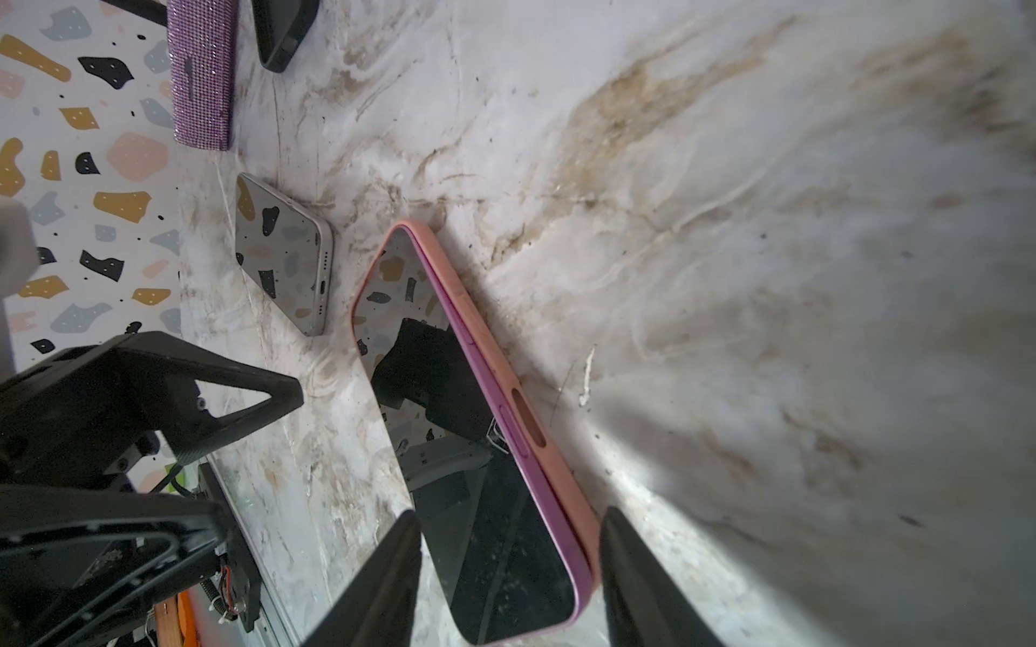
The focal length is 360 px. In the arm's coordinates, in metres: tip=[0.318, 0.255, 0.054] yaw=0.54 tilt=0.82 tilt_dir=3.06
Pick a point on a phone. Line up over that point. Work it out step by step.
Phone: pixel (282, 239)
Where the gripper would land: (549, 498)
Gap right in the image ≈ -0.213 m
Gap up in the image ≈ 0.097 m
Image right, in the arm's axes = (cos(yaw), sin(yaw)) = (cos(0.54), sin(0.54)) = (0.858, 0.514)
Image up, in the arm's axes = (-sin(yaw), cos(yaw)) = (-0.514, 0.858)
Move = gap right × image right + gap up × image up = -0.213 × (0.858, 0.514) + 0.097 × (-0.514, 0.858) = (-0.233, -0.026) m
Target = tip + move = (0.318, 0.255) + (-0.233, -0.026) = (0.085, 0.229) m
Distance to move = √((-0.233)² + (-0.026)²) = 0.234 m
Lined up before the move (within 0.02 m)? 0.234 ≥ 0.02, so no
